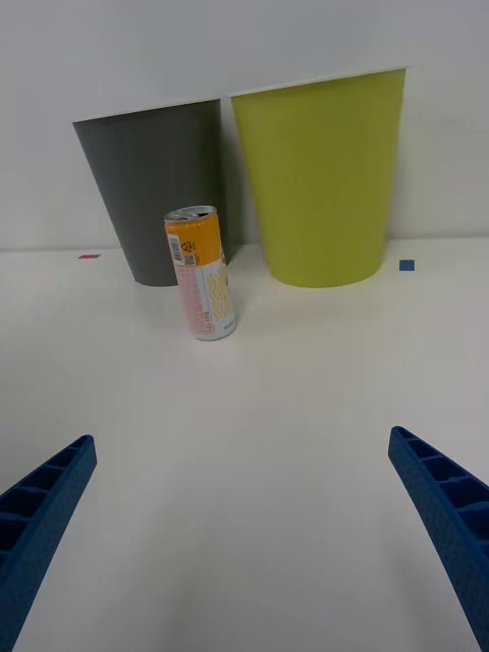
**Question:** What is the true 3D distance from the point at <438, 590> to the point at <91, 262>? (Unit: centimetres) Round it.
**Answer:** 70 cm

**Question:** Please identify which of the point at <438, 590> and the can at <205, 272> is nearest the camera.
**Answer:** The point at <438, 590>

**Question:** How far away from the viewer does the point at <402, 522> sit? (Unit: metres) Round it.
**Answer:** 0.23 m

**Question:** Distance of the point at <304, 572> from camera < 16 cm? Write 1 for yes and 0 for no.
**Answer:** 0

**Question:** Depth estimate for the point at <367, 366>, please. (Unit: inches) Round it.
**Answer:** 14 in

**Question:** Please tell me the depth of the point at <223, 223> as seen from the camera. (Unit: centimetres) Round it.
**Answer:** 59 cm

